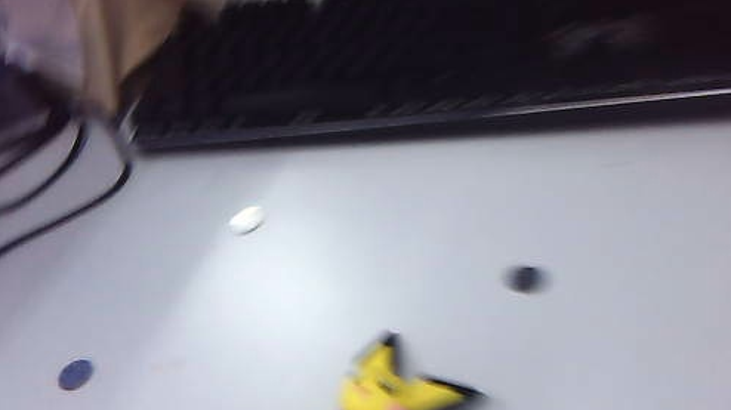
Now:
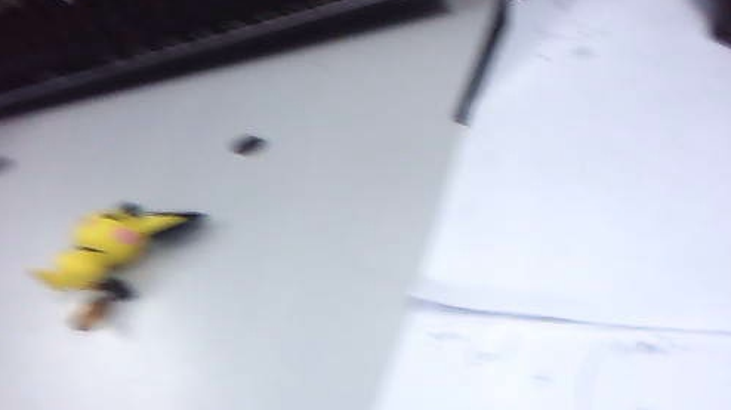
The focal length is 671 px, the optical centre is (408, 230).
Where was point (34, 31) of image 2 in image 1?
[291, 54]
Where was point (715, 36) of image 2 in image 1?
out of view
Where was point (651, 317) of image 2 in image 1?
out of view
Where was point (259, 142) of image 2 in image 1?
[538, 277]
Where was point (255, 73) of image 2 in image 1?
[531, 156]
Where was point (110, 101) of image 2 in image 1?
[362, 156]
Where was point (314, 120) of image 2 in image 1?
[609, 260]
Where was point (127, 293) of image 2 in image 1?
out of view
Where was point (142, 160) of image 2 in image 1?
[401, 263]
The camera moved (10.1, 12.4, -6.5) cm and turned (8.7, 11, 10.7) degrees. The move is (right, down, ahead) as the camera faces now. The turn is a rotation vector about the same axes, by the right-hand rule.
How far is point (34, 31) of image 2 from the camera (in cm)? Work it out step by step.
In image 1: (291, 54)
Lens distortion: small
Without the rotation = (291, 54) rotated by (-8.7, -11, -10.7) degrees = (135, 190)
Shift in y = 190 - 31 = 159 px
Pixels from centre = 190 - 230 = -40 px
Depth = (focal length × move down - pixels from centre × move ahead) / shift = (671 × 12.4 - (-40) × (-6.5)) / 159 = (8320.4 - 260) / 159 = 8060.4 / 159 = 50.7 cm
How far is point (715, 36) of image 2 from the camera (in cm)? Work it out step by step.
In image 1: out of view, so can't triangulate
Depth ≈ 40.9 cm
